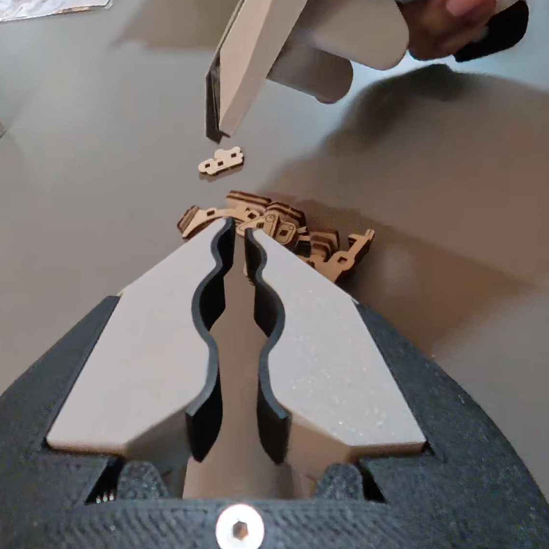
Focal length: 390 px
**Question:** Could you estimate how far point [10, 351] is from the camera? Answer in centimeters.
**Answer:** It's roughly 20.0 centimeters from the lens.

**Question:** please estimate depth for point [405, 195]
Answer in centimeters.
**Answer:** Maybe 19.2 centimeters.

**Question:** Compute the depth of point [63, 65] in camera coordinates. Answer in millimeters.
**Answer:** Roughly 315 millimeters from the viewpoint.

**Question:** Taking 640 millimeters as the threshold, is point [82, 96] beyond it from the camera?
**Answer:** no

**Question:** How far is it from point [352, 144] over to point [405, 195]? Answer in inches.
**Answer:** My estimate is 1.7 inches.

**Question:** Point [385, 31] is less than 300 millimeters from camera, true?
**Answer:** yes

